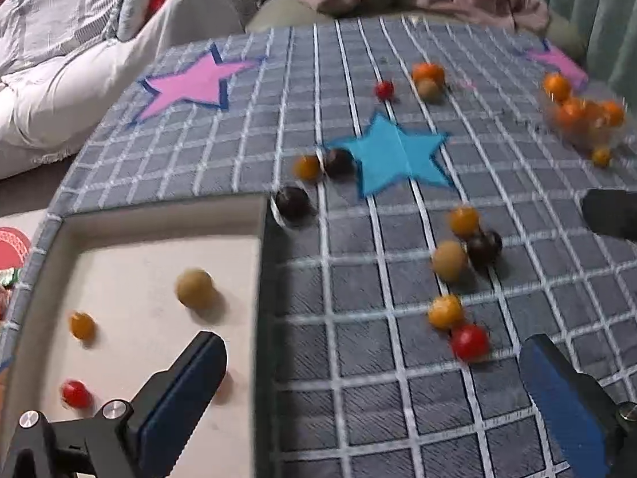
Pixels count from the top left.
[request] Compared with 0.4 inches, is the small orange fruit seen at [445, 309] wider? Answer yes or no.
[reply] Yes
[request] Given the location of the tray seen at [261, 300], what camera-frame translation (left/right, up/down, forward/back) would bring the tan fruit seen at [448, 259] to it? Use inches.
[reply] 4.5 inches left, then 0.9 inches down, then 1.1 inches back
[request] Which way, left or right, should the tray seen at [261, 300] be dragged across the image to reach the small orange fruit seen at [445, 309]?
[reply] Right
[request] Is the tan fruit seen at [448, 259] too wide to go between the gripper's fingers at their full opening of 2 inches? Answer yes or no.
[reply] No
